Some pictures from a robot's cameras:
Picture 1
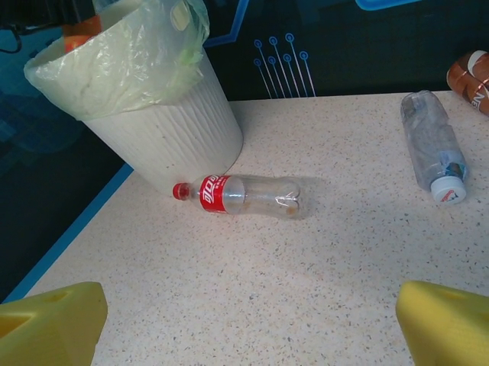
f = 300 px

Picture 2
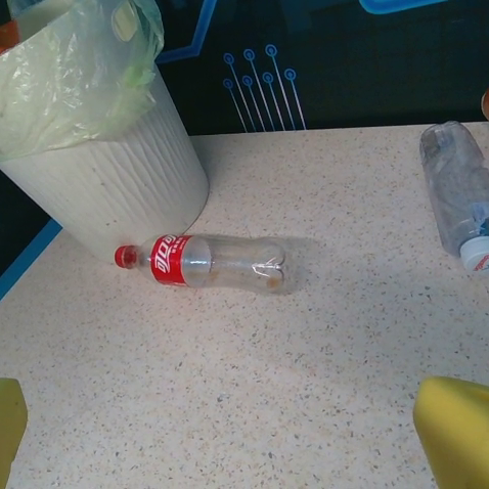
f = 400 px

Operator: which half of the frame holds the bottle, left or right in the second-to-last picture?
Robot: Right.
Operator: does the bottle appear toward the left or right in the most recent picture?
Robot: Right.
